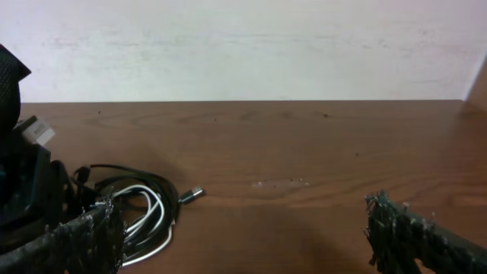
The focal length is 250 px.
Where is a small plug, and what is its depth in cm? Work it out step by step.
Position in the image: (188, 197)
Endpoints: (179, 202), (202, 189)
Apparent size = √((202 − 179)² + (202 − 189)²) = 26 px
True size ≈ 3.3 cm
Distance = focal length × true size / apparent size = 250 × 3.3 / 26 = 31.7 cm
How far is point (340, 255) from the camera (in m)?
0.259
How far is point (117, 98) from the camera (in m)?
0.606
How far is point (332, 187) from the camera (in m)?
0.347
